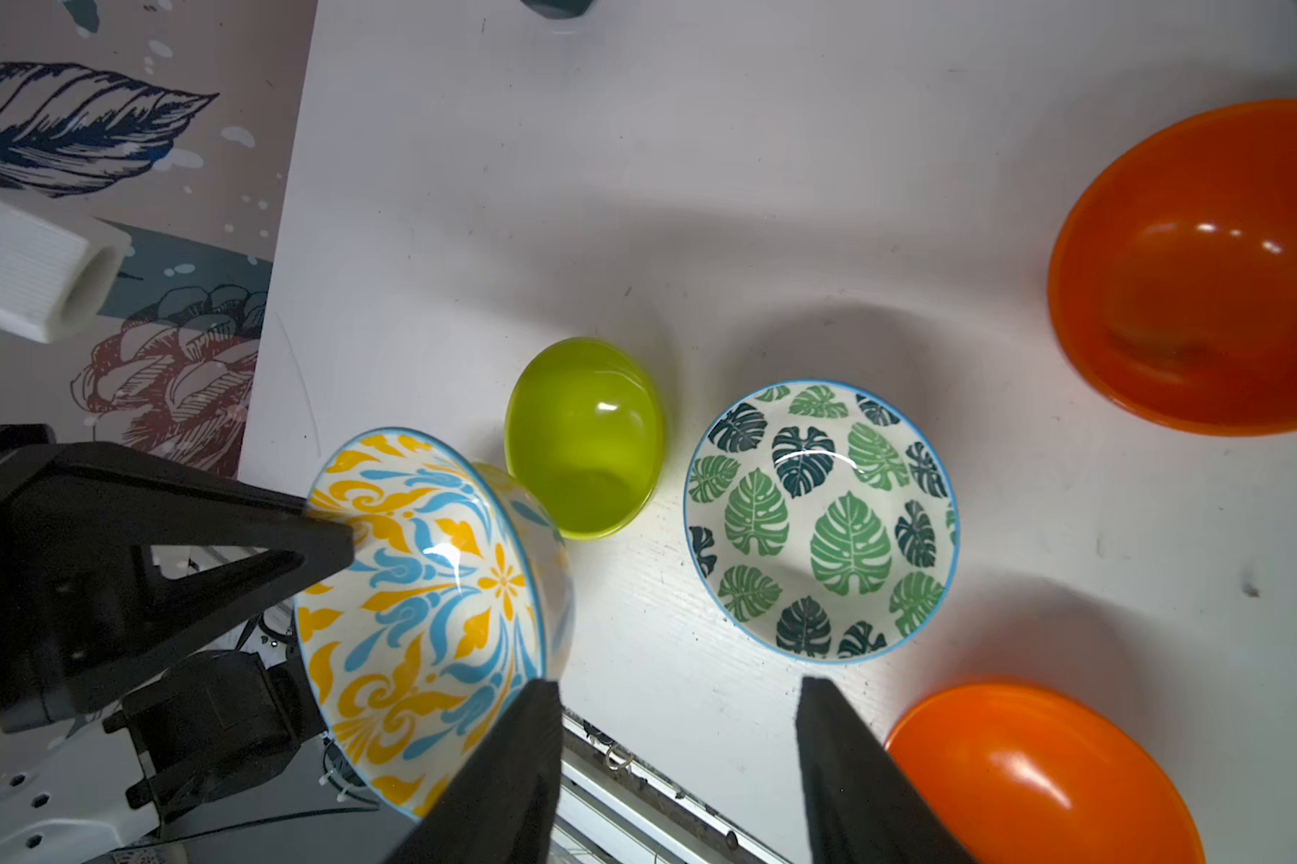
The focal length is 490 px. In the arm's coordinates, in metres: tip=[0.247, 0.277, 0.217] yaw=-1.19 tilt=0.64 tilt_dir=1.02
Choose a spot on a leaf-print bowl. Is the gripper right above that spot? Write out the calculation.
Leaf-print bowl: pixel (821, 517)
Going straight down, the gripper lands at: (812, 543)
Error right in the picture ≈ 0.004 m
Error up in the picture ≈ 0.013 m
Picture right, in the arm's axes = (cos(yaw), sin(yaw)) = (cos(-1.19), sin(-1.19)) = (0.372, -0.928)
Picture up, in the arm's axes = (-sin(yaw), cos(yaw)) = (0.928, 0.372)
Move = error right × picture right + error up × picture up = 0.004 × (0.372, -0.928) + 0.013 × (0.928, 0.372) = (0.014, 0.001) m
Goal = tip + move = (0.247, 0.277) + (0.014, 0.001) = (0.261, 0.278) m
Length of the move = √(0.014² + 0.001²) = 0.014 m
Lined up (within 0.02 m)? 0.014 < 0.02, so yes
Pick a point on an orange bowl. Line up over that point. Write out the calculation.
Orange bowl: pixel (1210, 268)
Going straight down, the gripper lands at: (812, 543)
Error right in the picture ≈ 0.166 m
Error up in the picture ≈ 0.122 m
Picture right, in the arm's axes = (cos(yaw), sin(yaw)) = (cos(-1.19), sin(-1.19)) = (0.372, -0.928)
Picture up, in the arm's axes = (-sin(yaw), cos(yaw)) = (0.928, 0.372)
Move = error right × picture right + error up × picture up = 0.166 × (0.372, -0.928) + 0.122 × (0.928, 0.372) = (0.175, -0.109) m
Goal = tip + move = (0.247, 0.277) + (0.175, -0.109) = (0.422, 0.168) m
Length of the move = √(0.175² + (-0.109)²) = 0.206 m
Already lined up (within 0.02 m)? 0.206 ≥ 0.02, so no
